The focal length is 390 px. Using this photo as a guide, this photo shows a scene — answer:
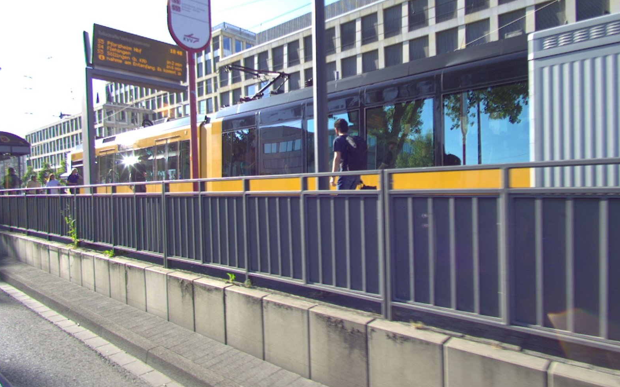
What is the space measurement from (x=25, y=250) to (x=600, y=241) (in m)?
9.10

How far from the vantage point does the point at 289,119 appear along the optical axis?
31.1ft

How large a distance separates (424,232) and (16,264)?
28.5 ft

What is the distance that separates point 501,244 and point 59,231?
23.2 feet

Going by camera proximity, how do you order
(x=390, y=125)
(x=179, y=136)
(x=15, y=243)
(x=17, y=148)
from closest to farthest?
(x=15, y=243)
(x=390, y=125)
(x=179, y=136)
(x=17, y=148)

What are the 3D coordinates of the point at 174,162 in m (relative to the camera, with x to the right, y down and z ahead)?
(-4.45, -0.99, 12.93)

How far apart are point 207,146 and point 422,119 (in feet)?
20.6

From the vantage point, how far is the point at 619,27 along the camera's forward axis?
1.94 m

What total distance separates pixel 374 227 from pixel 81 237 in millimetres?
5335

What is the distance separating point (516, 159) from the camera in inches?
246

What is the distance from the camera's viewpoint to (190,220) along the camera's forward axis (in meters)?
4.01

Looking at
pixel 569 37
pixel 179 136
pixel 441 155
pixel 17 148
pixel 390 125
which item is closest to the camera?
pixel 569 37

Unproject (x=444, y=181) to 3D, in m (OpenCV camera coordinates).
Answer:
(2.39, -0.21, 6.98)

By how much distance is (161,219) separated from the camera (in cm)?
443

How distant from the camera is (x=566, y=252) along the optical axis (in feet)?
6.16

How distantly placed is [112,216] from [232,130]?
237 inches

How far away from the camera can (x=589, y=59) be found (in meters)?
2.02

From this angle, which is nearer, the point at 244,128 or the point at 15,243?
the point at 15,243

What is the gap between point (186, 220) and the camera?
4051 mm

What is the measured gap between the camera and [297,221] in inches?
120

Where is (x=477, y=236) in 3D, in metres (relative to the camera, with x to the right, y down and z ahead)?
(0.92, 0.23, 2.15)

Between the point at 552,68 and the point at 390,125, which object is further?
the point at 390,125

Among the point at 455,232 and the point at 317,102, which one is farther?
the point at 317,102
